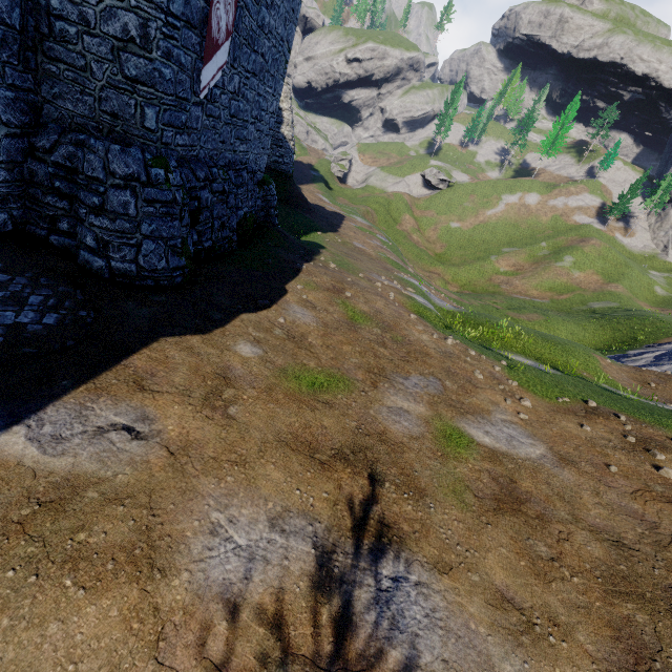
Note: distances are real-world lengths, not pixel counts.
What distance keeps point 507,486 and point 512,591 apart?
206 centimetres

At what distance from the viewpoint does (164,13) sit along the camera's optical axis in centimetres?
687

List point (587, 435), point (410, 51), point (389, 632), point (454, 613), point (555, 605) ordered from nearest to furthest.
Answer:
point (389, 632) → point (454, 613) → point (555, 605) → point (587, 435) → point (410, 51)

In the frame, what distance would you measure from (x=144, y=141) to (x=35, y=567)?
8.41 metres

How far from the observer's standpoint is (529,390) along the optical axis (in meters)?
10.7

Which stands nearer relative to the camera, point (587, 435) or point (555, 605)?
point (555, 605)

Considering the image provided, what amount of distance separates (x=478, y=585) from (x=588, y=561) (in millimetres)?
2179

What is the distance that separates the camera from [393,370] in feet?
29.2

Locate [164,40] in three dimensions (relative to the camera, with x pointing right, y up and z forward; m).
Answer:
(-3.63, 6.25, 7.11)

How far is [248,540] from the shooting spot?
4117mm

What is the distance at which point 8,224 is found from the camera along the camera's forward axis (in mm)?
8023

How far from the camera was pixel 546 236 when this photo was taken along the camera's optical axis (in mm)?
62312

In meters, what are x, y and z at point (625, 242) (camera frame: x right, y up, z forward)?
(54.29, 17.64, 63.06)

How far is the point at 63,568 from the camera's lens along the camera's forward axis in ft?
10.7

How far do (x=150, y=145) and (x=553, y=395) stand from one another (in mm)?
13249

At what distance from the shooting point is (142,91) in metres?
7.41

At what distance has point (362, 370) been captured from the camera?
843 centimetres

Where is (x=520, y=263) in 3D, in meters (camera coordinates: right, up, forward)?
(31.12, 12.33, 56.75)

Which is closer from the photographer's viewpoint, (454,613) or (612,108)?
(454,613)

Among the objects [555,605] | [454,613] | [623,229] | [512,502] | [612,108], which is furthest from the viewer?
[612,108]

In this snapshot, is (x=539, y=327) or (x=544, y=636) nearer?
(x=544, y=636)

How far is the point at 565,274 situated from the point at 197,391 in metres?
61.1

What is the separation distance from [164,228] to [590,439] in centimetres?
1191
